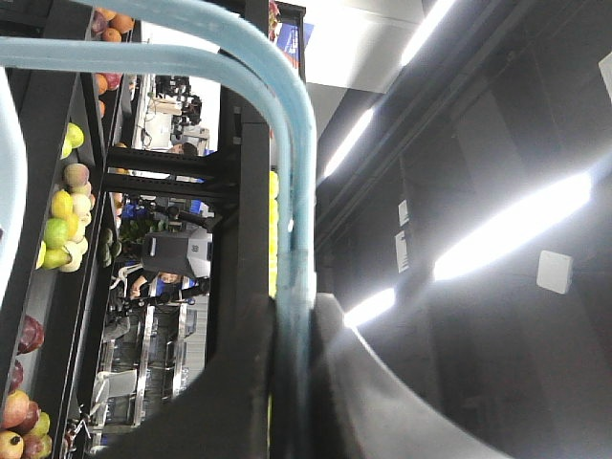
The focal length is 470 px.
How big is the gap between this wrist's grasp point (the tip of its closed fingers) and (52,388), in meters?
1.564

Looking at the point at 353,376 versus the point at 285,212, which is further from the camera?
the point at 285,212

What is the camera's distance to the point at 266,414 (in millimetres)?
70

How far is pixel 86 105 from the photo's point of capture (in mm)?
1522

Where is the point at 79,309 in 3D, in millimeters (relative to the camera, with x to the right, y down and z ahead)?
(-721, 336, 1596)

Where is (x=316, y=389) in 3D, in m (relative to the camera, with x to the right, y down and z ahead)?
(0.004, 0.036, 0.093)

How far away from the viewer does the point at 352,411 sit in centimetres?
6.9

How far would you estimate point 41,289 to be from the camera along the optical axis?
1381 millimetres

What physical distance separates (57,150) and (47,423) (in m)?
0.719

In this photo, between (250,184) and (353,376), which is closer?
(353,376)

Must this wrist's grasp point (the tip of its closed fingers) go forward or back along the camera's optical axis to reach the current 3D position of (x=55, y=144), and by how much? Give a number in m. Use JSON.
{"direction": "forward", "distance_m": 1.024}

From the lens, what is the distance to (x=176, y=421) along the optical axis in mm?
65

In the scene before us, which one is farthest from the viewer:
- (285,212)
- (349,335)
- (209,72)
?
(209,72)

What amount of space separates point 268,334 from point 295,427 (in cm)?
1.8

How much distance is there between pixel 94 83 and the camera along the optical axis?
4.806 ft

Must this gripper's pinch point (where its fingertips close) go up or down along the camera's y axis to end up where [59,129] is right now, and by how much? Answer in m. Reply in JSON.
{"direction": "up", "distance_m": 0.223}

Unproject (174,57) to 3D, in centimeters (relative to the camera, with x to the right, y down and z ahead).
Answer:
(-3.6, -4.5, 14.3)

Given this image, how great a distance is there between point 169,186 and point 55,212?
63.0cm

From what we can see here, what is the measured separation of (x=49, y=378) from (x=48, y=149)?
0.720 meters

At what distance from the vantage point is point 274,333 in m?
0.100

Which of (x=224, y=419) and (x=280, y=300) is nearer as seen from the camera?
(x=224, y=419)

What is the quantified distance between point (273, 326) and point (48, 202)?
1.140 m

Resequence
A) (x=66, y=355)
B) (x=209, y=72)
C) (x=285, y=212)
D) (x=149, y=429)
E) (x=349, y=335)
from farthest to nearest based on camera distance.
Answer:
(x=66, y=355) > (x=209, y=72) > (x=285, y=212) > (x=349, y=335) > (x=149, y=429)

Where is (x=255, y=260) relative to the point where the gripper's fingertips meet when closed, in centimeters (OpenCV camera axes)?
(-12.8, 13.7, 140.5)

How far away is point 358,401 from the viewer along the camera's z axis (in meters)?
0.072

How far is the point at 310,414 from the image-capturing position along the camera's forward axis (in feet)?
0.342

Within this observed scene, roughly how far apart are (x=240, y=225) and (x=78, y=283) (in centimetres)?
57.3
